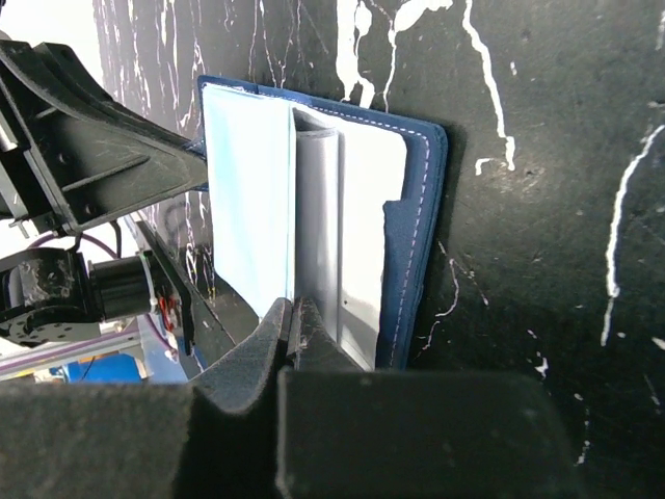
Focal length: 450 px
[request] What's the camera depth reading for the spot at (189, 229)?
[a] 62.9 centimetres [b] 18.1 centimetres [c] 117.5 centimetres [d] 33.7 centimetres
[reply] [d]
[request] What distance separates the spot at (610, 76) from the spot at (189, 229)?
[a] 17.7 centimetres [b] 30.3 centimetres [c] 10.3 centimetres [d] 6.0 centimetres
[reply] [b]
[request] Let me know the depth of the spot at (643, 327).
[a] 8.0 centimetres [b] 12.6 centimetres
[reply] [a]
[request] Looking at this photo, would you say the spot at (327, 294) is nearer to the camera than the spot at (610, 76)?
[a] No [b] Yes
[reply] [a]
[request] Say which is more distant from the camera: the spot at (587, 122) or the spot at (174, 344).
[a] the spot at (587, 122) [b] the spot at (174, 344)
[reply] [b]
[request] What is the distance between the spot at (501, 243) and the spot at (327, 294), measured point to point?
[a] 3.5 centimetres [b] 7.5 centimetres
[reply] [b]
[request] Could you work out the distance between the spot at (174, 344) and the spot at (587, 122)?
[a] 33.2 centimetres [b] 49.1 centimetres
[reply] [b]
[request] How far does the camera sit from the spot at (501, 243)?
[a] 10.3 centimetres [b] 5.2 centimetres [c] 2.7 centimetres
[reply] [a]
